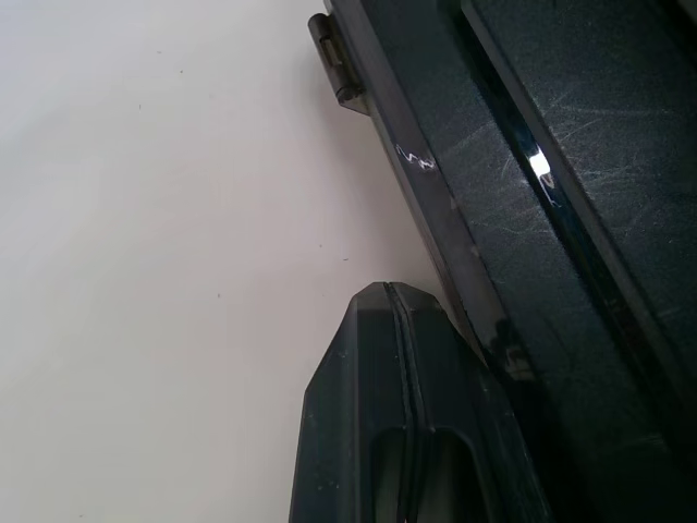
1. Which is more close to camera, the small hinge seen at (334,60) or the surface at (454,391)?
That would be the surface at (454,391).
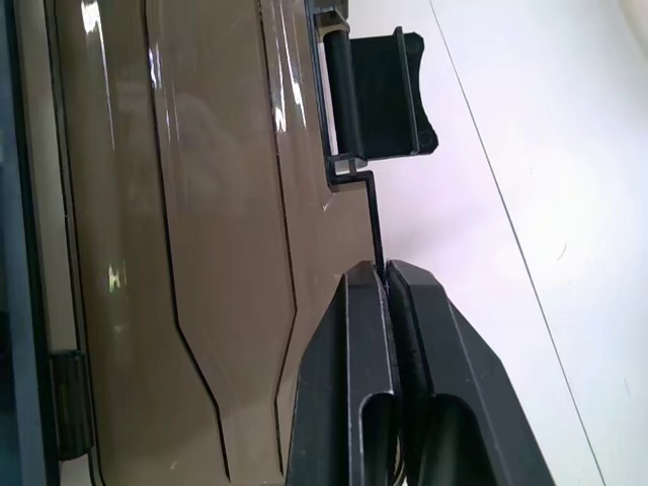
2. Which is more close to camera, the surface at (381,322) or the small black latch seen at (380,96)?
That would be the surface at (381,322).
